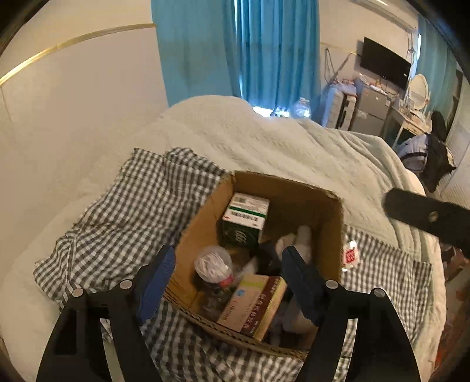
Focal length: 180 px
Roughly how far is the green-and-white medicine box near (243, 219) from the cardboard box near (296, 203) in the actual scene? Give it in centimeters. 10.9 cm.
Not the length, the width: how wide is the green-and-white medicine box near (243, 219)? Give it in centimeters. 7.7 cm.
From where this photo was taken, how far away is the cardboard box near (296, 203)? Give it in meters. 0.340 m.
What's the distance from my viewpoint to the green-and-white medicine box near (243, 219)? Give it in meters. 0.331 m.
